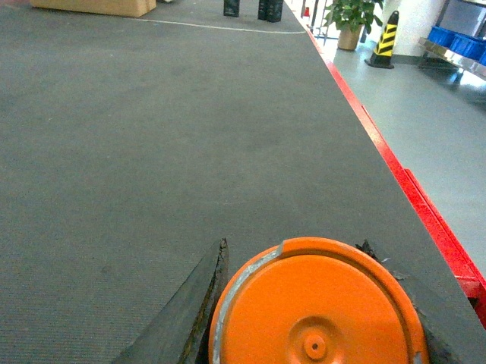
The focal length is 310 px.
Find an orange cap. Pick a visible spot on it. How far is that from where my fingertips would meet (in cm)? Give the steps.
Where the fingertips would meet: pixel (274, 256), depth ≈ 10.1 cm
Orange cap: pixel (315, 307), depth ≈ 6.4 cm
Forward = object depth - fingertip depth = 6.4 - 10.1 = -3.7 cm
Right of the fingertips ≈ 0.5 cm
Down from the fingertips ≈ 0.3 cm
Distance = √(forward² + right² + down²) = √((-3.7)² + 0.5² + 0.3²) = 3.7 cm
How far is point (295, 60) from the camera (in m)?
0.99
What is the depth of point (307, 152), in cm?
54.7
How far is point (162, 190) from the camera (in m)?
0.42
